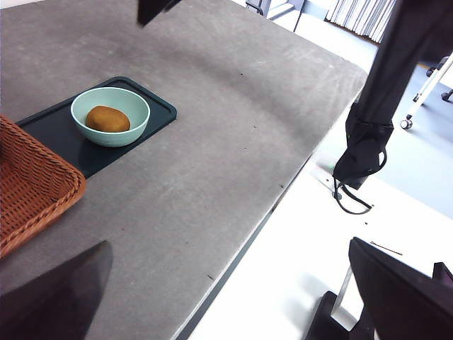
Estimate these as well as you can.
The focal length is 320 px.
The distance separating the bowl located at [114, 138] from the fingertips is 43.4 cm.
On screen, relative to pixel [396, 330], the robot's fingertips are higher.
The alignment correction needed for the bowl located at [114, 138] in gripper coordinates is 18.6 cm left and 6.0 cm down.
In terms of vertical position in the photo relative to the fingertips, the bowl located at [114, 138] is further up.
